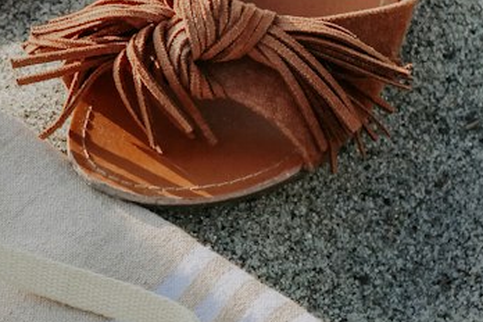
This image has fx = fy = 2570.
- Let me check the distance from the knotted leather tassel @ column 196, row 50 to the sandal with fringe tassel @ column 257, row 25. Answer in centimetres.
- 2.3 cm.
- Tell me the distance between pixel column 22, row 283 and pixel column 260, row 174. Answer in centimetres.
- 11.7 cm.
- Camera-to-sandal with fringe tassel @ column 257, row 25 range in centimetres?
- 91.8 cm.
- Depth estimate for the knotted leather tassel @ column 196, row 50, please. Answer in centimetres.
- 91.8 cm.
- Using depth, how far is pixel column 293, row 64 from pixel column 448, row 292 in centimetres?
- 10.3 cm.
